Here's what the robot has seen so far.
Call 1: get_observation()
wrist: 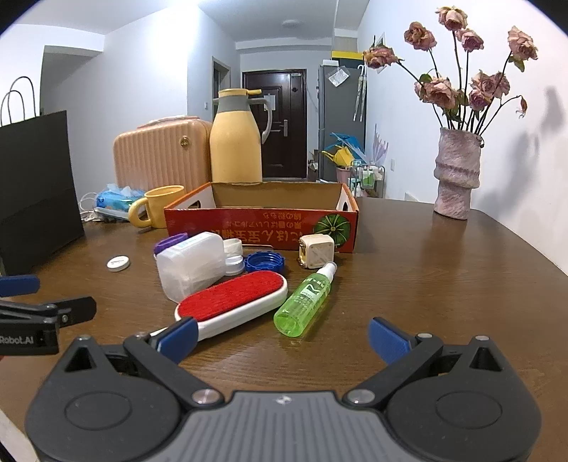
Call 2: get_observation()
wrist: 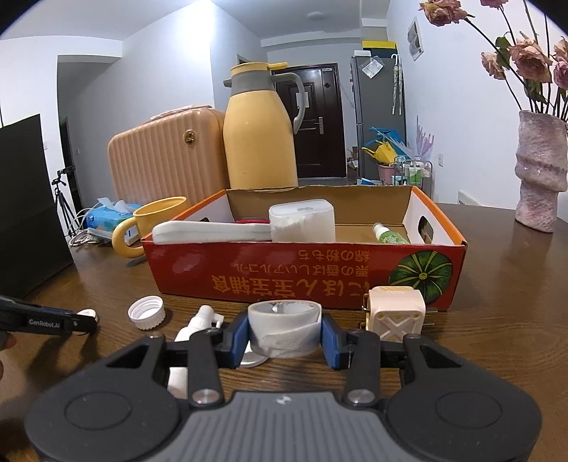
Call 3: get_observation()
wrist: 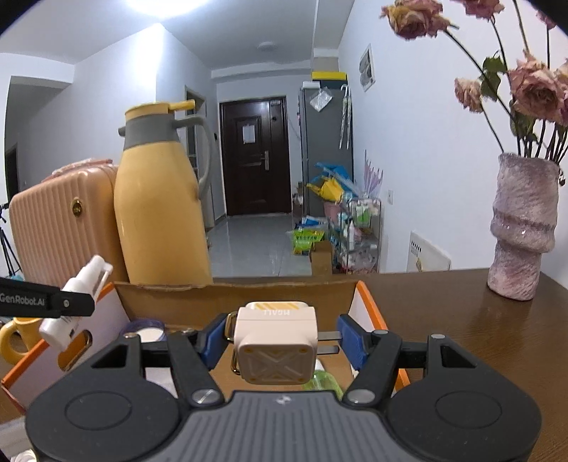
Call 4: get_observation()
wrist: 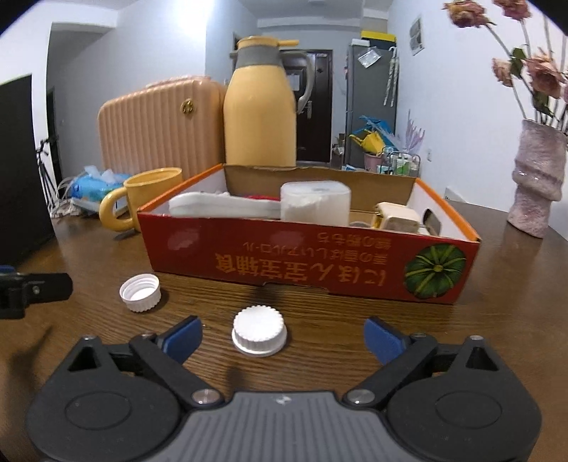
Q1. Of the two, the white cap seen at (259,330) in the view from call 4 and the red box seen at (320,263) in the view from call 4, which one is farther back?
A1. the red box

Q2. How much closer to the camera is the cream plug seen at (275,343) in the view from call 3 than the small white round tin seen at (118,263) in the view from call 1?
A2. 10.5 inches

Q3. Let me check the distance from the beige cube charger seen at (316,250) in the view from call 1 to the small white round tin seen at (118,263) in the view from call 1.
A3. 12.7 inches

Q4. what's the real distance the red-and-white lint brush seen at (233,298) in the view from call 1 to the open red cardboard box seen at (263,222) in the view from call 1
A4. 6.9 inches

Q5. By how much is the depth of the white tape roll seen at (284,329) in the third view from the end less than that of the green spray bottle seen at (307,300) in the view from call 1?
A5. 6.0 inches

